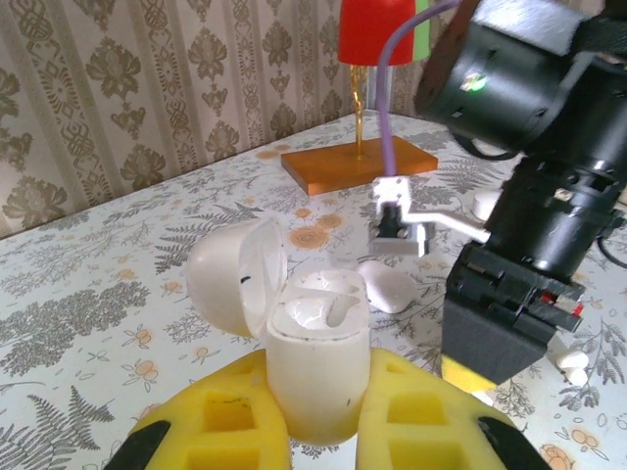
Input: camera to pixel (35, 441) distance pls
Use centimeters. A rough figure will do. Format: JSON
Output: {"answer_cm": 24}
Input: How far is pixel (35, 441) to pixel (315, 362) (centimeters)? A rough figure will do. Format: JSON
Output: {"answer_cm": 28}
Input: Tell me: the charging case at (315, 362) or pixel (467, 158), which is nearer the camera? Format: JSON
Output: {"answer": "charging case at (315, 362)"}
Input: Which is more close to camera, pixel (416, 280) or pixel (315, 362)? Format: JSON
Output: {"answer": "pixel (315, 362)"}
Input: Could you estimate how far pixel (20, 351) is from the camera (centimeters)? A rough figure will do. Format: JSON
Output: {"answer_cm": 30}
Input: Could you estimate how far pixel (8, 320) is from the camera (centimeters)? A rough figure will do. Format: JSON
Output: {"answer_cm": 33}
